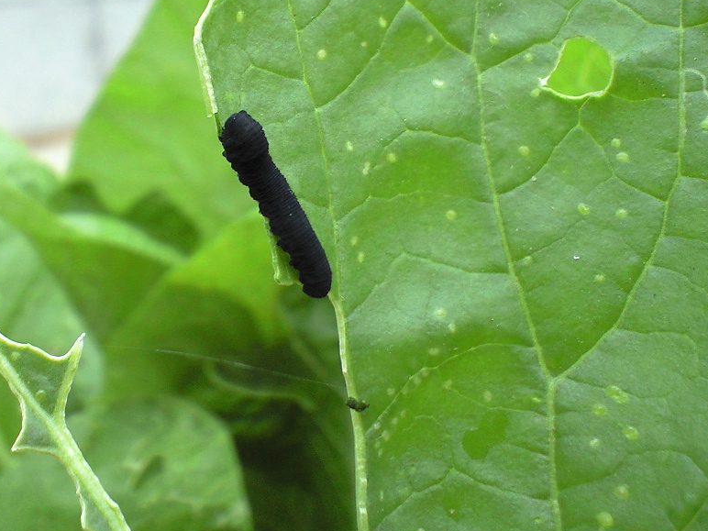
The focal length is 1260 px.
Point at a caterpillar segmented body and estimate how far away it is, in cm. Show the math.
Position in the image: (276, 202)
Edge pixels: (229, 117), (326, 293)
Apparent size = √((326 - 229)² + (293 - 117)²) = 201 px
Physical size ≈ 1.6 cm
Distance = focal length × physical size / apparent size = 1260 × 1.6 / 201 = 10.0 cm
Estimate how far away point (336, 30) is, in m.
0.102
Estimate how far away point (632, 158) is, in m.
0.100
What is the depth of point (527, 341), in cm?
10.1
